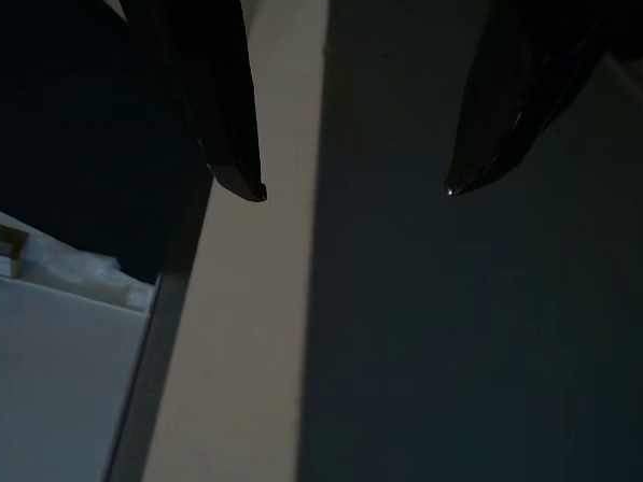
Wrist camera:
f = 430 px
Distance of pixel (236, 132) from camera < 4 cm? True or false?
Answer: false
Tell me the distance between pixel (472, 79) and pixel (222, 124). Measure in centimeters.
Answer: approx. 5.8 cm
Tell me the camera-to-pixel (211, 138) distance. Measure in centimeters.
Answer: approx. 8.1 cm
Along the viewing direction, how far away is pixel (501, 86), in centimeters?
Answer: approx. 7.8 cm
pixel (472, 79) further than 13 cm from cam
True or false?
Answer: false
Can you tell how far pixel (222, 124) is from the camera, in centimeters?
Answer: approx. 7.8 cm
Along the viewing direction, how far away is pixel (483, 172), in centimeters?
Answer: approx. 9.3 cm
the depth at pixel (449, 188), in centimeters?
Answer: approx. 11.3 cm
